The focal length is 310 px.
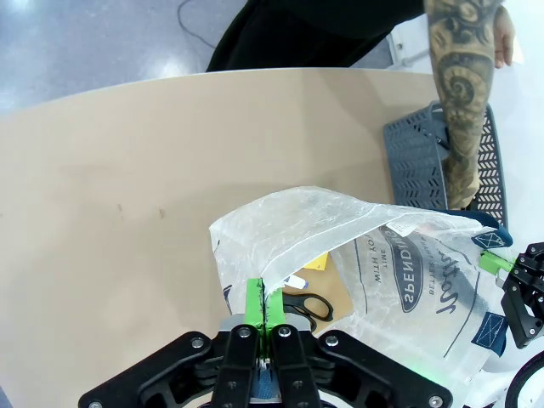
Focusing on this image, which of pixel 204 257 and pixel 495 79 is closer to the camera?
pixel 204 257

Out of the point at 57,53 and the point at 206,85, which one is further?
the point at 57,53

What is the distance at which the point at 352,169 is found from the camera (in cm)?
50.8

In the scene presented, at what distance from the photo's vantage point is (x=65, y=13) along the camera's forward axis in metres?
1.04

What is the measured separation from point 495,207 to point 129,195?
0.61 metres

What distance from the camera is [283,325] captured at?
10.9cm

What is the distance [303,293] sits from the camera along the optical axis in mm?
465

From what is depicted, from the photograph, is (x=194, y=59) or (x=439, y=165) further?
(x=194, y=59)

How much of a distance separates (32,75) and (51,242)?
119.9 cm

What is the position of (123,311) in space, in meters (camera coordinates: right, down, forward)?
(-0.195, 0.139, 0.379)

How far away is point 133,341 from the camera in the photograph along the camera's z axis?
0.38 metres

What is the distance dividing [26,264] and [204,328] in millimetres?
273

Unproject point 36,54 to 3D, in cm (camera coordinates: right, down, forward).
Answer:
(-105.3, -71.8, 100.6)

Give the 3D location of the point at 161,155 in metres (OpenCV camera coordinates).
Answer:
(-0.143, -0.076, 0.401)

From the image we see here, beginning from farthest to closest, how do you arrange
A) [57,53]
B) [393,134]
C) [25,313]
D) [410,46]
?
[410,46] → [57,53] → [393,134] → [25,313]

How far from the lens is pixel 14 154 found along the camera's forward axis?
319 millimetres

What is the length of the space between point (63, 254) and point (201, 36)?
4.205 ft

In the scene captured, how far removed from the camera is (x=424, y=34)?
1.35 m

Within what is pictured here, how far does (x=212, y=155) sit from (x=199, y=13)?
125.5 cm

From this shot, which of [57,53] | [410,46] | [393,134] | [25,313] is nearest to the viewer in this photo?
[25,313]

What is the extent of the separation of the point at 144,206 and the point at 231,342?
33.5 cm

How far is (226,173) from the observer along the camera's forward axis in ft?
1.43

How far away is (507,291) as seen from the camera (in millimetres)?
221
